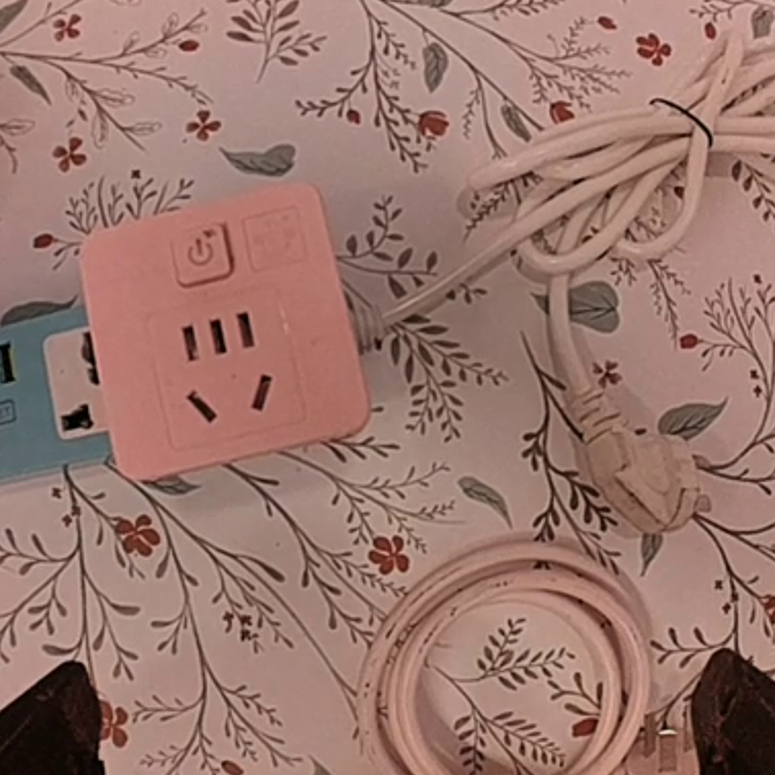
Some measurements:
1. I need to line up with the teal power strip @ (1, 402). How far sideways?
left 126 millimetres
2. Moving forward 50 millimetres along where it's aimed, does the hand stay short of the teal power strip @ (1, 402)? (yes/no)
yes
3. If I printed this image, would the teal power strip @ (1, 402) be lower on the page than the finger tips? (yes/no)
no
